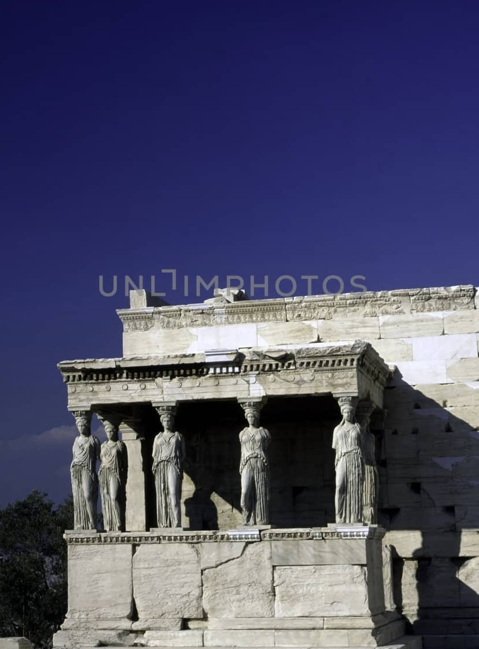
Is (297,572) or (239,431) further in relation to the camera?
(239,431)

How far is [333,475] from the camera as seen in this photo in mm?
18047

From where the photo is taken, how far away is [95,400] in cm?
1650

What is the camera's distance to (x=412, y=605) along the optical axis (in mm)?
17583

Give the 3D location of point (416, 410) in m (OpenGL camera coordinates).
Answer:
(2.59, -1.25, -18.12)

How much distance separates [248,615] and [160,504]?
1.87 metres

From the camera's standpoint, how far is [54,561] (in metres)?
27.4

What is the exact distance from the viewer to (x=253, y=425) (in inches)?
630

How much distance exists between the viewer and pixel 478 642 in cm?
1696

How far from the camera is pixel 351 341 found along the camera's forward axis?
60.5 feet

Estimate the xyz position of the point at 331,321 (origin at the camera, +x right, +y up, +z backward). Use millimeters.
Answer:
(1391, 44, -18660)

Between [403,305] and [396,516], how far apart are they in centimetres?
309

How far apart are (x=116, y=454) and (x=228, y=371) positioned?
195 cm

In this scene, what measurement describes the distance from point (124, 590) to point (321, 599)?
2.61 m

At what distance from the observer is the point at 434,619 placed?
17.6 m

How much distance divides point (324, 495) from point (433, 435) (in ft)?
5.93

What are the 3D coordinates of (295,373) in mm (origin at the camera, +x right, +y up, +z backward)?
(719, -626, -15864)

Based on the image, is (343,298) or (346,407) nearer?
(346,407)

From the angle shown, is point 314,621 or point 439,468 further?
point 439,468

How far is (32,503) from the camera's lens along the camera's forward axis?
91.1ft

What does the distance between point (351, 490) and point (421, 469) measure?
2904mm
